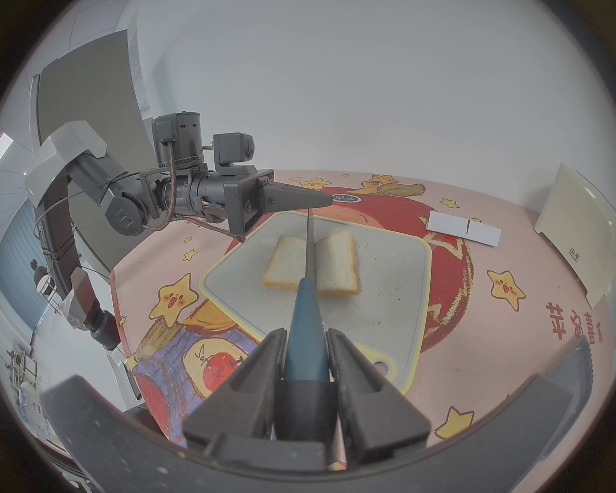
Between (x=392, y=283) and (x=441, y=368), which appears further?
(x=392, y=283)

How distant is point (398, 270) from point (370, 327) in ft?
0.25

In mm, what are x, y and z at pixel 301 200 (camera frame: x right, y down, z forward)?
(-6, -49, 172)

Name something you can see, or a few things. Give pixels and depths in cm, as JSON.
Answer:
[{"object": "knife handle", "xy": [305, 330], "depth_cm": 7.9}]

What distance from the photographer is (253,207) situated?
16.0cm

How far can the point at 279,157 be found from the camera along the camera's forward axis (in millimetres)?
524

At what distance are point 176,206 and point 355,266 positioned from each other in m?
0.22

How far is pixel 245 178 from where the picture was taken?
0.455 feet

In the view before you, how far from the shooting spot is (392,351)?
113 millimetres

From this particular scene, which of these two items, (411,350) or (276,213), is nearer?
(411,350)

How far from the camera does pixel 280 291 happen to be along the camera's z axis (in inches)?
6.98

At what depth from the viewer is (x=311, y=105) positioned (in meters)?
0.37

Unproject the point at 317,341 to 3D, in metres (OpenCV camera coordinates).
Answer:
(0.005, 0.046, 0.074)

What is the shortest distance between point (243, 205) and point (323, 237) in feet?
0.37

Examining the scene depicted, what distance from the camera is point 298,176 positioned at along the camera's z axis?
0.47m

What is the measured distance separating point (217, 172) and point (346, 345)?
0.623 feet

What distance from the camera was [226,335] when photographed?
0.480 ft

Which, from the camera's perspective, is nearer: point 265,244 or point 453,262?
point 453,262
